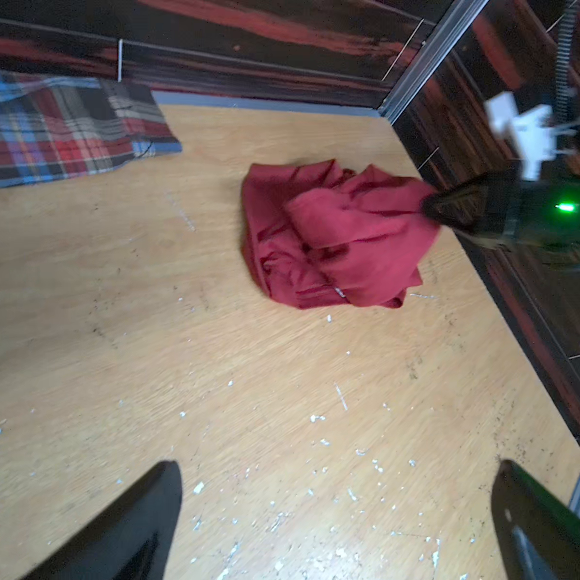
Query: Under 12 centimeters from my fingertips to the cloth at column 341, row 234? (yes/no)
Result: no
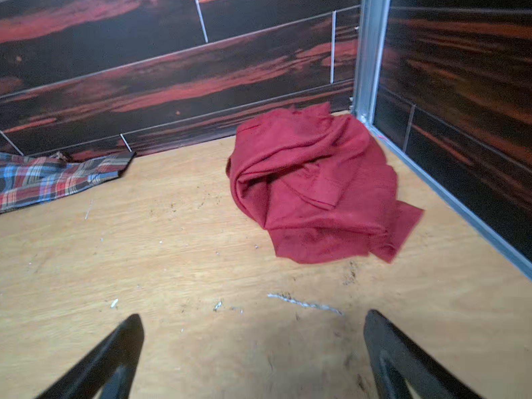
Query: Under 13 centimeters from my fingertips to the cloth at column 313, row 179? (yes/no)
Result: no
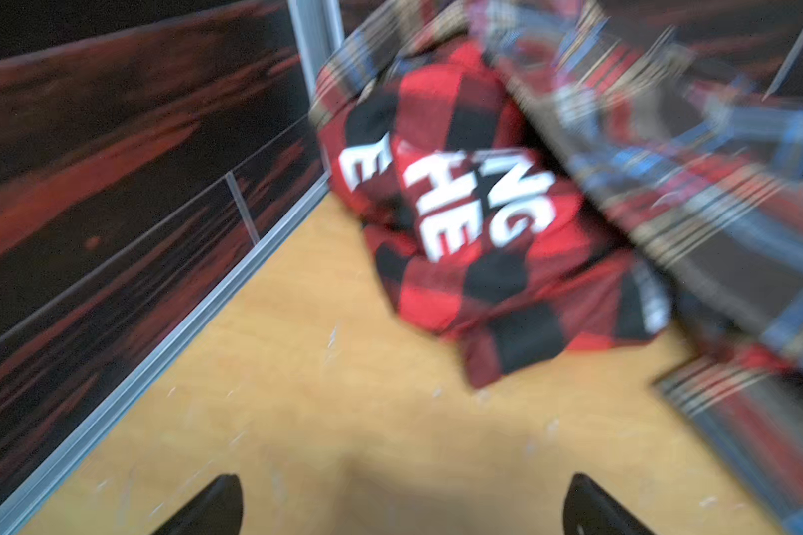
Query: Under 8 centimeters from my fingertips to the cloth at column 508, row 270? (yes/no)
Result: no
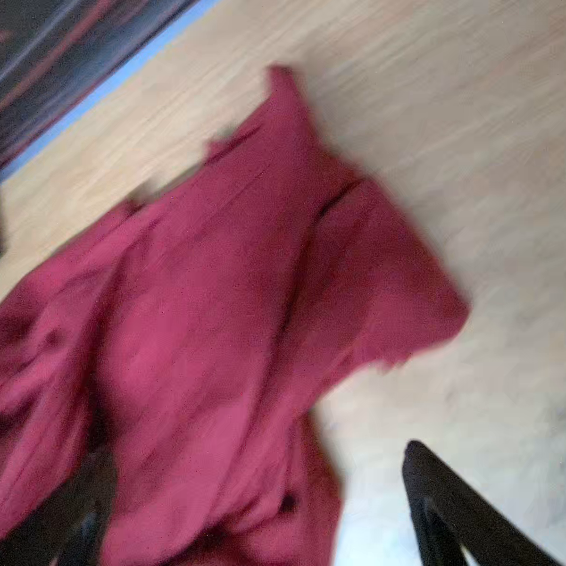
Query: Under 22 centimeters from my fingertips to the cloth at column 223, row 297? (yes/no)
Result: yes
